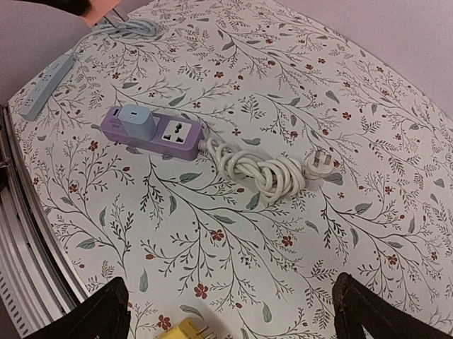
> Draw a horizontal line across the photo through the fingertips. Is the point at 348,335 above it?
No.
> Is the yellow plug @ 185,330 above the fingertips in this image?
No.
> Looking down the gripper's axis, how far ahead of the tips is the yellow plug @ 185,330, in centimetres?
The yellow plug @ 185,330 is 5.5 centimetres ahead.
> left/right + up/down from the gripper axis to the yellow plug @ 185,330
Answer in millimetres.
Go 44 millimetres to the left and 149 millimetres down.
